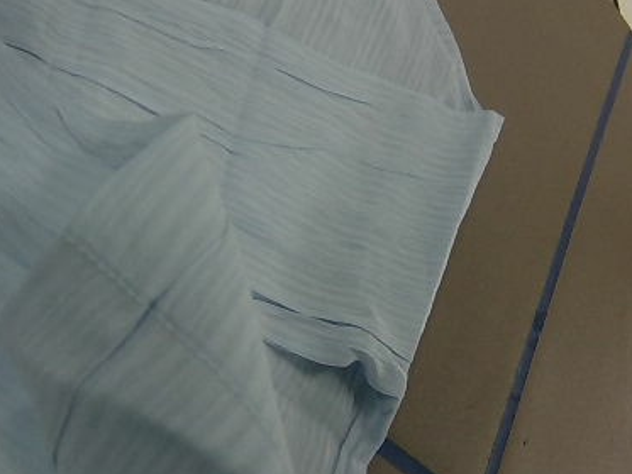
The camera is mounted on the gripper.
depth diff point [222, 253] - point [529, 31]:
-312 millimeters.
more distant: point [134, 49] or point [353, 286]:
Point [353, 286].
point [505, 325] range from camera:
502 millimeters.
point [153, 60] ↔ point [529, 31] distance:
307 millimeters.
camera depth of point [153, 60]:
343 millimeters.
